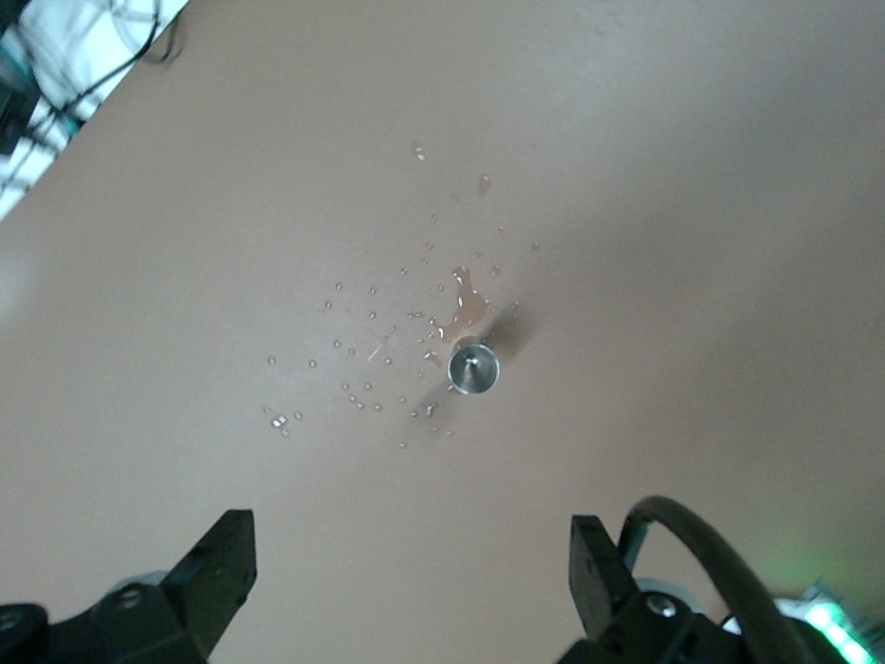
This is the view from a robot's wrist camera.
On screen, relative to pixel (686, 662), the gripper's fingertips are higher.
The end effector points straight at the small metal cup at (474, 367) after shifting 4 centimetres right and 0 centimetres up.
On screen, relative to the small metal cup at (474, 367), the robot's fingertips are lower.
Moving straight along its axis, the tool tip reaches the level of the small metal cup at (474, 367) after 36 centimetres.
